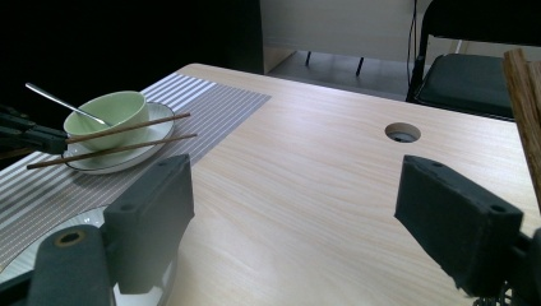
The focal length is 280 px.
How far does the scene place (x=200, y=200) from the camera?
36.1cm

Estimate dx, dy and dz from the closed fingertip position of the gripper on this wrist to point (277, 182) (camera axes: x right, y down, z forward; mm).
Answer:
(1, 35, 255)

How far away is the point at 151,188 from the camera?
73 mm

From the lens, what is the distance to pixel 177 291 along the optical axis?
0.275 m

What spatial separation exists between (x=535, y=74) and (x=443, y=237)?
0.131m

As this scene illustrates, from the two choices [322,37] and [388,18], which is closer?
[388,18]

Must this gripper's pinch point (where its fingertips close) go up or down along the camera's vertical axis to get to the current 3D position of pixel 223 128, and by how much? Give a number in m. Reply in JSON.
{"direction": "up", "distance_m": 0.048}

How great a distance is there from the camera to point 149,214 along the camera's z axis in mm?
68

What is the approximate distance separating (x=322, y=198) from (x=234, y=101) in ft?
0.951

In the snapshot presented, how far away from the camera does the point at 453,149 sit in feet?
1.225

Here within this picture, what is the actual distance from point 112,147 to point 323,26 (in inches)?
58.39

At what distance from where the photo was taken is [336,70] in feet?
6.604

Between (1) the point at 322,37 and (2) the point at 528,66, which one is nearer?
(2) the point at 528,66

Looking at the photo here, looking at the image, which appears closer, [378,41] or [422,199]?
[422,199]

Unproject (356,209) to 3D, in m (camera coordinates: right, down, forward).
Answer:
(0.101, 0.067, 0.321)

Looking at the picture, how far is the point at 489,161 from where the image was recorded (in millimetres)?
350

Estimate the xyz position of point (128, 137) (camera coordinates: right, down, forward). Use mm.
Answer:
(-213, -22, 415)

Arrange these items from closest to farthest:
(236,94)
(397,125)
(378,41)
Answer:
(397,125) → (236,94) → (378,41)

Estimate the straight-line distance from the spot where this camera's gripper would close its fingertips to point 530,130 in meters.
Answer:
0.123

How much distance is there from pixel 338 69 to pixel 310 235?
1.917m

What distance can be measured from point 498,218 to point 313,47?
5.892 ft

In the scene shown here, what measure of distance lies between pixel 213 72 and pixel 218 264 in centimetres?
49.3

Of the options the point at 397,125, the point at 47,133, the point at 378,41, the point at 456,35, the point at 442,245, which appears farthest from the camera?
the point at 378,41

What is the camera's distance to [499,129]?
15.43 inches

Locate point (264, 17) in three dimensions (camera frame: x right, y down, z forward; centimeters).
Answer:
(-3.3, -86.6, 177.6)

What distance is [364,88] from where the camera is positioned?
5.872ft

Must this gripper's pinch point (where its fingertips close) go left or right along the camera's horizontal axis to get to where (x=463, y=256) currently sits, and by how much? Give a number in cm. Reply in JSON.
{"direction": "right", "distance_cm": 4.1}
